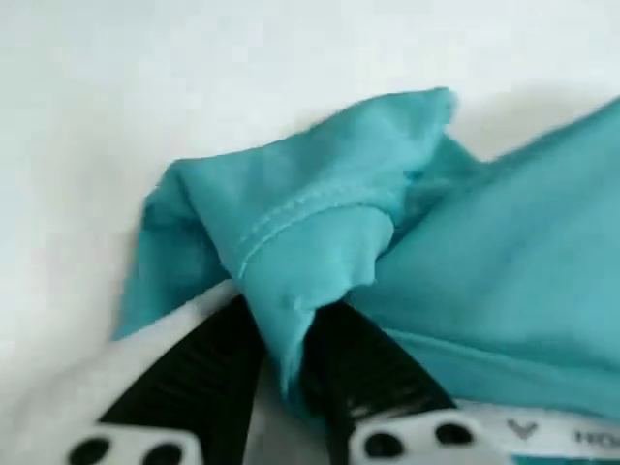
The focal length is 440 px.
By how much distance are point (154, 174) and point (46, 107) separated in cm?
6.5

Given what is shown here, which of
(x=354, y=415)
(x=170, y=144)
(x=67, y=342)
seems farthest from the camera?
(x=170, y=144)

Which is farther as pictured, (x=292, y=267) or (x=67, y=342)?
(x=67, y=342)

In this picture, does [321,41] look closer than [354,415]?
No

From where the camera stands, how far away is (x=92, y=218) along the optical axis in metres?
0.163

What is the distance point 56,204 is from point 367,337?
0.429 ft

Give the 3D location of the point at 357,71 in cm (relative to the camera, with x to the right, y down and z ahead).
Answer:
(2.0, -6.8, 18.5)

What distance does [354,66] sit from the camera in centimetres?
18.7

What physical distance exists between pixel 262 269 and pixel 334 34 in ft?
0.425

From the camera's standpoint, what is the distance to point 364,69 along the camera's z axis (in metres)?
0.185

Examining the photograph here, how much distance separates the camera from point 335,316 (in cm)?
11.7

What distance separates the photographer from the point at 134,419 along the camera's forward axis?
0.079 m

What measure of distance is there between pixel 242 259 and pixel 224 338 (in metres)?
0.021

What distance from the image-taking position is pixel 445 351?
0.128m

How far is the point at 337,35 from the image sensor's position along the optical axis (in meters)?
0.195

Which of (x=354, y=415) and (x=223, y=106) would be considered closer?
(x=354, y=415)

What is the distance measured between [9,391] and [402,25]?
0.673 feet

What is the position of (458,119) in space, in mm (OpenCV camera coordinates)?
(58, -44, 171)

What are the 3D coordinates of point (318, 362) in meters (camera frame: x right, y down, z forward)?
(0.002, 0.032, 0.106)

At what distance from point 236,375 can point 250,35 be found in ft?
0.521

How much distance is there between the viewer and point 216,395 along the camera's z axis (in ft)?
0.287

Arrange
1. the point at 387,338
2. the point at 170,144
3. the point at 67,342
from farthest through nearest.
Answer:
the point at 170,144 > the point at 67,342 > the point at 387,338

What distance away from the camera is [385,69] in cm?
18.4
